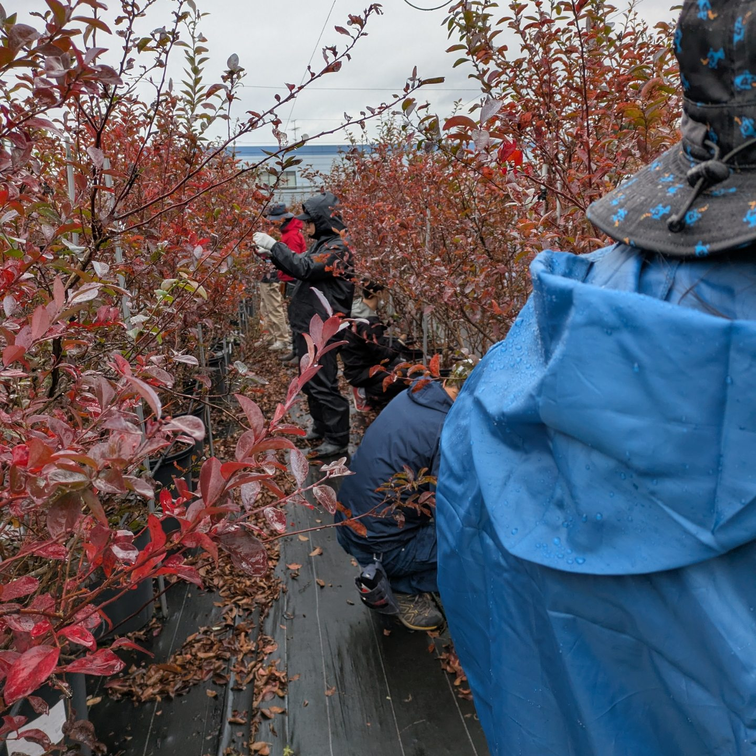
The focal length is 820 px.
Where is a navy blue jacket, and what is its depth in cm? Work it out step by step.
Position in the image: (390, 457)
Endpoints: (360, 545), (428, 383)
Apparent size = √((428 − 360)² + (545 − 383)²) = 176 px
Actual size ≈ 65.5 cm
Distance = focal length × actual size ÷ apparent size = 820 × 65.5 ÷ 176 = 305.2 cm
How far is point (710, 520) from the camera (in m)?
1.421
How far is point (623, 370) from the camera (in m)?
1.447
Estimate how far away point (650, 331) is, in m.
1.434
